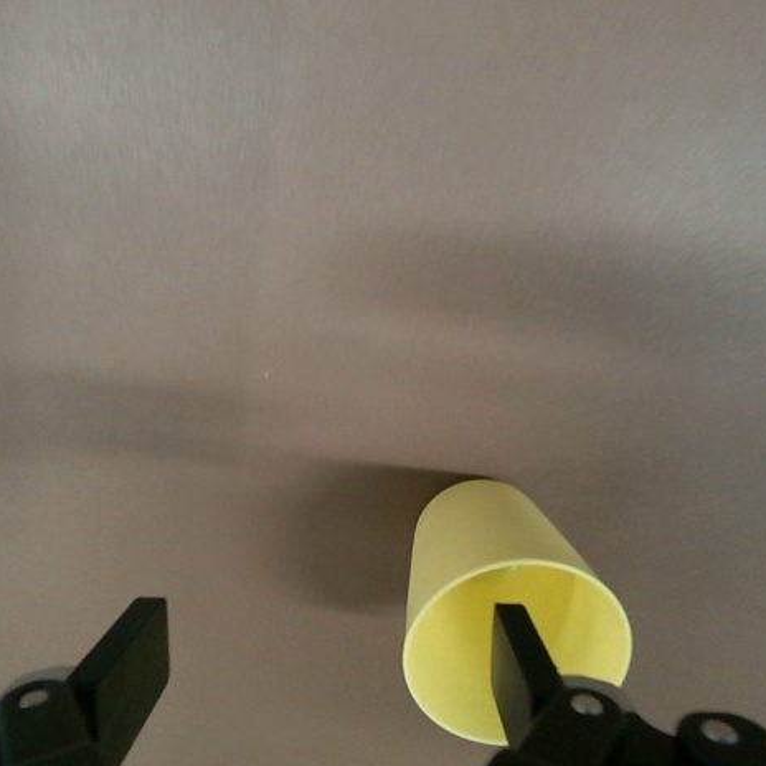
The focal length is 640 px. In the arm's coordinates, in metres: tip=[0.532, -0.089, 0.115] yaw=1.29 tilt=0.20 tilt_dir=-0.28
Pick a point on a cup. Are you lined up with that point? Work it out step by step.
Cup: pixel (487, 548)
Going straight down, the gripper lands at: (345, 467)
Offset right in the image ≈ 0.049 m
Offset up in the image ≈ 0.001 m
Image right, in the arm's axes = (cos(yaw), sin(yaw)) = (cos(1.29), sin(1.29)) = (0.277, 0.961)
Image up, in the arm's axes = (-sin(yaw), cos(yaw)) = (-0.961, 0.277)
Move = offset right × image right + offset up × image up = 0.049 × (0.277, 0.961) + 0.001 × (-0.961, 0.277) = (0.013, 0.047) m
New position = tip + move = (0.532, -0.089) + (0.013, 0.047) = (0.545, -0.042) m
Distance to move = √(0.013² + 0.047²) = 0.049 m
Lined up (within 0.02 m)? 0.049 ≥ 0.02, so no
